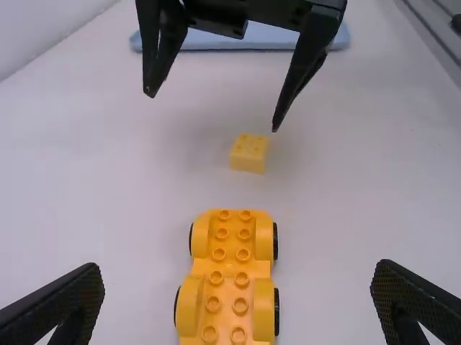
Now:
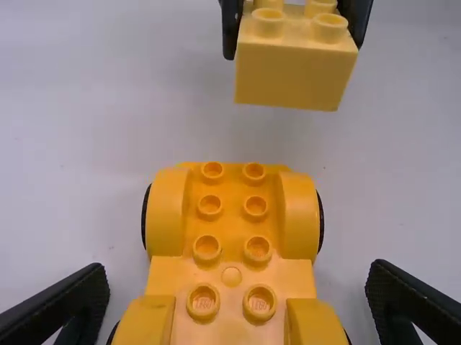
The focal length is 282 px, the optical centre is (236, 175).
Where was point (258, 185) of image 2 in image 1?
[246, 222]
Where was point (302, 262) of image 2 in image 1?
[266, 262]
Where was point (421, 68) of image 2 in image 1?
[380, 128]
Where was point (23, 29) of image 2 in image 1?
[109, 115]
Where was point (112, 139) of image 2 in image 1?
[169, 192]
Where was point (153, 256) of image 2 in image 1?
[194, 258]
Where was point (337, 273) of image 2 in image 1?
[291, 270]
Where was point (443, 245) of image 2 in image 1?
[358, 255]
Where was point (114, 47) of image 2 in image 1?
[166, 124]
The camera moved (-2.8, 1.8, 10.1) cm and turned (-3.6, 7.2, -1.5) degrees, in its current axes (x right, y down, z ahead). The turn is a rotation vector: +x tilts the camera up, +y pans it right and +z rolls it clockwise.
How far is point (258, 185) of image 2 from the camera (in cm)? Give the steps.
Same point in image 1: (246, 222)
Lens distortion: small
Without the rotation = (246, 222) rotated by (3.6, -7.2, 1.5) degrees = (210, 204)
Parallax in x = 210 - 258 = -48 px
Pixels from centre = 210 - 236 = -26 px
Depth = (focal length * move right - pixels from centre * move ahead) / parallax = (282 * (-2.8) - (-26) * 10.1) / (-48) = (-789.6 - (-262.6)) / (-48) = -527 / (-48) = 11.0 cm
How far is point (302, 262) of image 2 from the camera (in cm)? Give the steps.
Same point in image 1: (266, 262)
Lens distortion: small
Without the rotation = (266, 262) rotated by (3.6, -7.2, 1.5) degrees = (228, 243)
Parallax in x = 228 - 302 = -74 px
Pixels from centre = 228 - 236 = -8 px
Depth = (focal length * move right - pixels from centre * move ahead) / parallax = (282 * (-2.8) - (-8) * 10.1) / (-74) = (-789.6 - (-80.8)) / (-74) = -708.8 / (-74) = 9.6 cm
